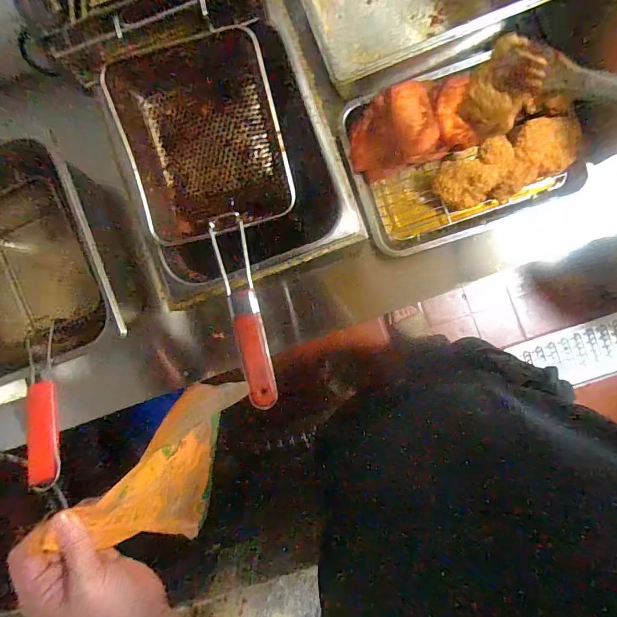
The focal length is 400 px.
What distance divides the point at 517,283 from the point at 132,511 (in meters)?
1.448

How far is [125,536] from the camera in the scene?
427 mm

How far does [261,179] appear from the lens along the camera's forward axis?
589mm

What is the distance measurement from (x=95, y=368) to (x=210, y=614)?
0.478 meters

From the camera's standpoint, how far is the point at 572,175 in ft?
2.101

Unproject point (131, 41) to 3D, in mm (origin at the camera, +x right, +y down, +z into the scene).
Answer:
(-207, -312, 472)

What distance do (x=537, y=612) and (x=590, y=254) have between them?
3.924 feet

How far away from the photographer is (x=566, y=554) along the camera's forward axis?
49.1cm

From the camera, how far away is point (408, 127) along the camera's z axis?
59.8 cm

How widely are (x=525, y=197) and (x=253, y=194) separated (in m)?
0.433

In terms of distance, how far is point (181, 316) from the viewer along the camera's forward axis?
0.855 m

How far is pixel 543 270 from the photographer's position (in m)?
1.433

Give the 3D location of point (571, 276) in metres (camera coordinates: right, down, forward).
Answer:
(0.909, -0.109, 1.397)

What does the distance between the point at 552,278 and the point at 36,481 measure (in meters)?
1.546

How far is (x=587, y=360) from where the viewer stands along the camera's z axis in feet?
4.651

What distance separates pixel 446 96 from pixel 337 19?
0.238 meters

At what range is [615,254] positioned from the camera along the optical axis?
130.2cm

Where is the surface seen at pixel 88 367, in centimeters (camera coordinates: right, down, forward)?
(-39.8, 10.7, 73.0)

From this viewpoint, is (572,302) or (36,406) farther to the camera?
(572,302)

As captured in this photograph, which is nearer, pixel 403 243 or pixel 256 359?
pixel 256 359

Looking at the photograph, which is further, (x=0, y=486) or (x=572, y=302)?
(x=572, y=302)

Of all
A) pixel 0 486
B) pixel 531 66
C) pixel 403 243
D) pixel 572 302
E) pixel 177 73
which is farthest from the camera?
pixel 572 302

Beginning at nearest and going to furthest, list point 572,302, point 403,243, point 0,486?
point 403,243 → point 0,486 → point 572,302
